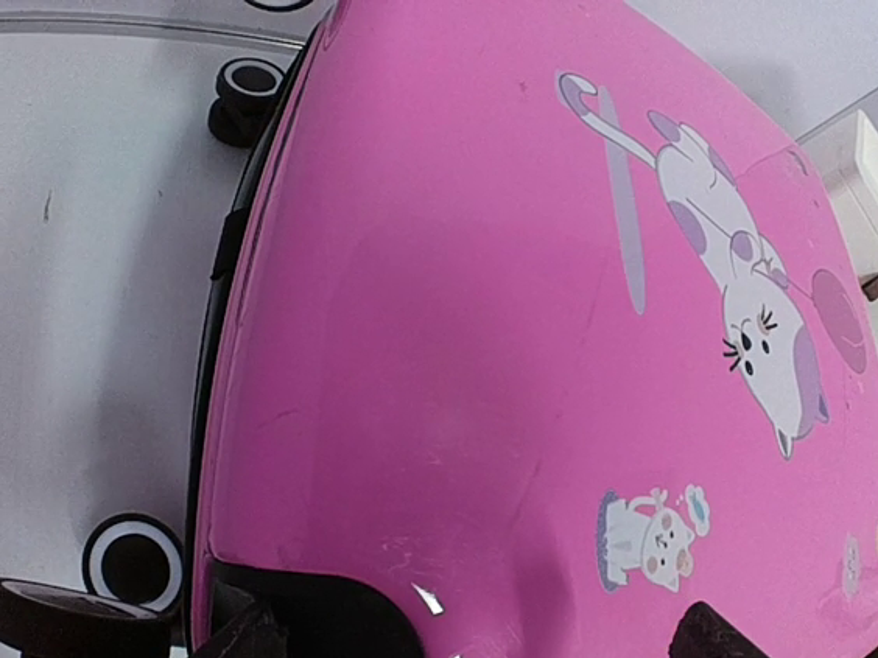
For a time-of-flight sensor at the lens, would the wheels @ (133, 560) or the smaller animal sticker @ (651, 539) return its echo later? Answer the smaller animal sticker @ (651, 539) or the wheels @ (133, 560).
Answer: The wheels
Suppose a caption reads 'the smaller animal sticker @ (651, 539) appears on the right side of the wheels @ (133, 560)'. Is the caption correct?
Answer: Yes
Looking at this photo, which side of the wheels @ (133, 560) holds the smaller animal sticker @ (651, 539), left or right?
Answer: Right
